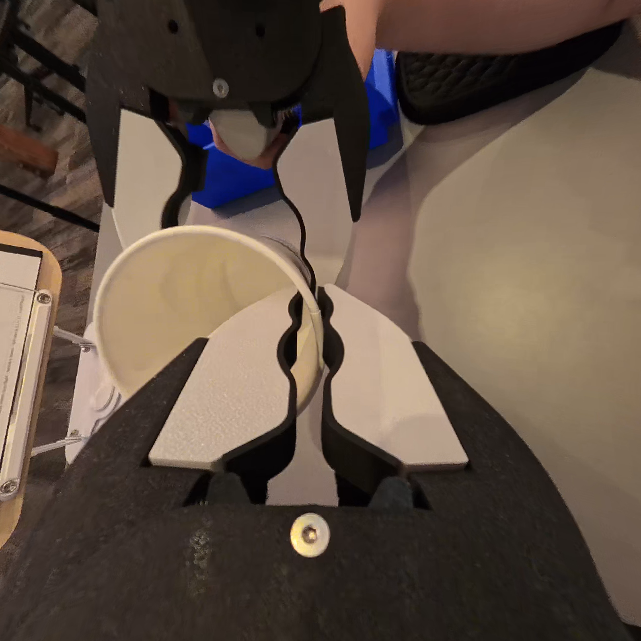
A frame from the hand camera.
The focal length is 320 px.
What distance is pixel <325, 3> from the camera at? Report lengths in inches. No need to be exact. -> 6 inches or so.
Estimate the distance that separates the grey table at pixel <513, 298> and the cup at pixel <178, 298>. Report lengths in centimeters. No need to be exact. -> Looks like 26 centimeters.
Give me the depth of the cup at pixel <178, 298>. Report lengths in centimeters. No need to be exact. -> Approximately 14 centimeters.
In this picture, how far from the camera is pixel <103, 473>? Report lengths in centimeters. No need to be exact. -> 6 centimeters from the camera.
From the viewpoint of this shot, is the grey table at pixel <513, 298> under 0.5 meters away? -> Yes.
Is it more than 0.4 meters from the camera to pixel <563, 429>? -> No.
